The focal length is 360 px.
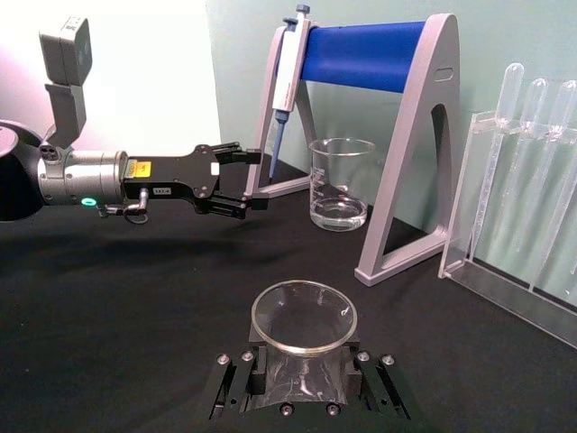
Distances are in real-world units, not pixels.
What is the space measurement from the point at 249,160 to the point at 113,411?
11.08 inches

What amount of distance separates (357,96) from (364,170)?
0.15 m

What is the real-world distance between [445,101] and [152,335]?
1.218 ft

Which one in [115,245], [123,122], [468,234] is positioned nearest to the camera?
[468,234]

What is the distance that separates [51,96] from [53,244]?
0.29m

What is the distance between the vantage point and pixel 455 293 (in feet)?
1.26

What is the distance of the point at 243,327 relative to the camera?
34.5 centimetres

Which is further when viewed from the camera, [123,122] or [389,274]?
[123,122]

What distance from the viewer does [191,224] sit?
1.773 ft

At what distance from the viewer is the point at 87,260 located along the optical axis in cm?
46.0

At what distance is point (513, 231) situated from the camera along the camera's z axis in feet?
1.29

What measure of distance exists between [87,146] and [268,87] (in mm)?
657

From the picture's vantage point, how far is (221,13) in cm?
88.0

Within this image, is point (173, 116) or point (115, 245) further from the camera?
point (173, 116)

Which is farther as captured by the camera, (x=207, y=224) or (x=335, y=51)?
(x=207, y=224)

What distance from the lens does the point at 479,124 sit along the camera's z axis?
13.11 inches

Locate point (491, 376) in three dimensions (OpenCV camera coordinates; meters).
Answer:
(0.169, 0.132, 0.290)

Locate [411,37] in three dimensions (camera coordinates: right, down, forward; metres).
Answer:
(0.125, -0.178, 0.350)

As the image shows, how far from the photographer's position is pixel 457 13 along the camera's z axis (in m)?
0.40

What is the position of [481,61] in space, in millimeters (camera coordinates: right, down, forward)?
(215, -171, 387)

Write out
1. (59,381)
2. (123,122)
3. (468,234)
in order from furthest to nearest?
(123,122), (468,234), (59,381)

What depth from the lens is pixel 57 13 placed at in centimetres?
80.2

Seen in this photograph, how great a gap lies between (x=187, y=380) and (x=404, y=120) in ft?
1.01
